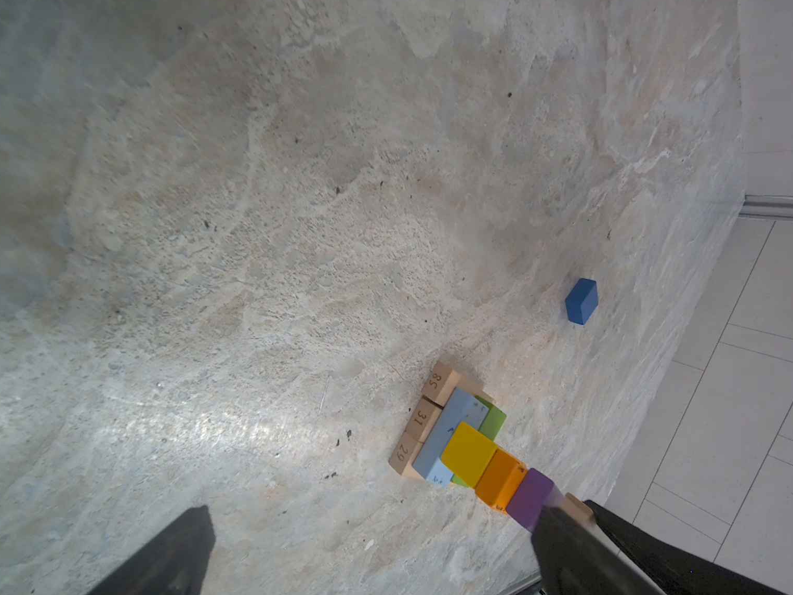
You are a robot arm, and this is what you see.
**Which is farther from the tips of the gripper's fingers, the dark-blue cube @ (x=584, y=297) or the plain tan block @ (x=424, y=416)? Format: JSON**
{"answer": "dark-blue cube"}

**To put the purple cube @ (x=535, y=488) at the dark-blue cube @ (x=584, y=297), which way in the frame must it move? Answer with up or down. Format: JSON**
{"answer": "up"}

**Seen from the camera, does the purple cube @ (x=535, y=488) have to move closer or farther to get over to the dark-blue cube @ (x=584, y=297)? Format: JSON**
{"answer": "farther"}

**State whether the purple cube @ (x=535, y=488) appears to the right or left of the fingertips in the image. Format: JSON**
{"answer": "right"}

